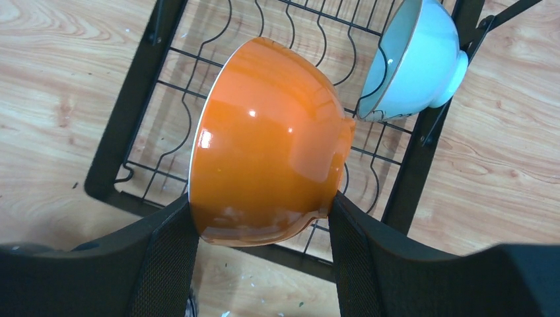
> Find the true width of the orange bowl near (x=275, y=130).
Close to 64 mm.
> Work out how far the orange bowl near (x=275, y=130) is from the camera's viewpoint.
Somewhere near 109 mm.
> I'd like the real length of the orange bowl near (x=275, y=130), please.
It measures roughly 91 mm.
